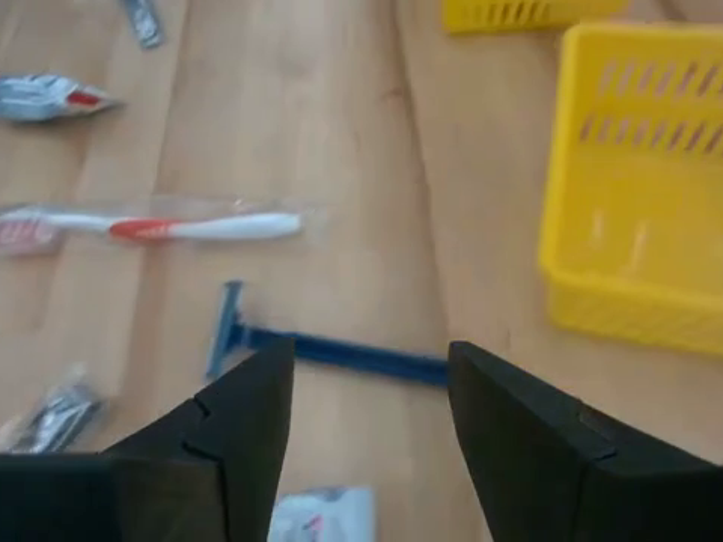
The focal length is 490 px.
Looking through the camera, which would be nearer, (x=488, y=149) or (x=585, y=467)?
(x=585, y=467)

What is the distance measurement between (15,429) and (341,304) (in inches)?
5.76

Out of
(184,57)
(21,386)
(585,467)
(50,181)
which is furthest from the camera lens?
(184,57)

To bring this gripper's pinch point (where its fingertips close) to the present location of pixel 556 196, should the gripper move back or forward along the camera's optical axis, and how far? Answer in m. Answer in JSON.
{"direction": "forward", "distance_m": 0.045}

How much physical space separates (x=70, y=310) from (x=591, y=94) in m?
0.25

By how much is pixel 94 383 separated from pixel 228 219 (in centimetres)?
9.3

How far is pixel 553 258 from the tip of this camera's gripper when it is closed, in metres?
0.07

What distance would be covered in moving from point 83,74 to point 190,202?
0.14 meters

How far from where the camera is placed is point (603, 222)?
0.692 ft

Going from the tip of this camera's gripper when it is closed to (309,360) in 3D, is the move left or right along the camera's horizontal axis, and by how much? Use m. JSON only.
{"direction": "left", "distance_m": 0.026}

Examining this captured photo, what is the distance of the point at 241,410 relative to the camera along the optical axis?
70 millimetres

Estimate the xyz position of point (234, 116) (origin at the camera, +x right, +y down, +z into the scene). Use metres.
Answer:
(-0.071, -0.085, 0.268)

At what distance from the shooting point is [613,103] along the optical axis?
0.21 m

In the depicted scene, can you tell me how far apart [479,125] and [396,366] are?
5.13 inches

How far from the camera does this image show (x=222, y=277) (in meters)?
0.22

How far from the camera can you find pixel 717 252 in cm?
19.9

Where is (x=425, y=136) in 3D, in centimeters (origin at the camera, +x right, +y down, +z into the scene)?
(3.1, -6.7, 24.6)

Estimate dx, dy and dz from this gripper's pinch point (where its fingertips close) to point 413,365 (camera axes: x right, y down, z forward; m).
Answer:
(0.015, 0.017, 0.080)

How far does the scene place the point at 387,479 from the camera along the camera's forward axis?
0.572ft

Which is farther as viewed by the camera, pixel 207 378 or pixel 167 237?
pixel 167 237

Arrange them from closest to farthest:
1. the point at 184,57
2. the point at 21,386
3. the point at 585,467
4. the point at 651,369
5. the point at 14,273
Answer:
1. the point at 585,467
2. the point at 651,369
3. the point at 21,386
4. the point at 14,273
5. the point at 184,57

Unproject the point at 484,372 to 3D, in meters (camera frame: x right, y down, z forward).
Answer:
(0.022, 0.018, 0.088)

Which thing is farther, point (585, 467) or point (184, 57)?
point (184, 57)

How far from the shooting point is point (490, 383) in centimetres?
8.5

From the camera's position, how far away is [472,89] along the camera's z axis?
0.847 feet

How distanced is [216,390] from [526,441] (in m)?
0.05

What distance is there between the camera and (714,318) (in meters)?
0.14
